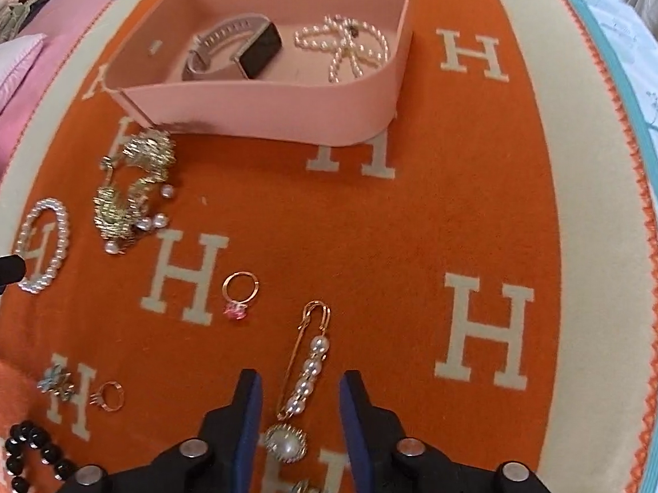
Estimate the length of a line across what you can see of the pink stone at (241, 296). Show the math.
Real size ≈ 2.7 cm
Edge pixels: (241, 271), (241, 320)
Size in the image = 320 − 271 = 49 px
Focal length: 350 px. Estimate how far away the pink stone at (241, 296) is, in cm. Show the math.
Depth = focal length × real size ÷ size in the image = 350 × 2.7 ÷ 49 = 19.3 cm
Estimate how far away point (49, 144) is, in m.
0.271
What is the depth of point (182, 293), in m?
0.197
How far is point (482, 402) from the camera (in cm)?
15.0
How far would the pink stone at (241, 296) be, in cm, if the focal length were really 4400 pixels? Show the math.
Depth = focal length × real size ÷ size in the image = 4400 × 2.7 ÷ 49 = 242.4 cm
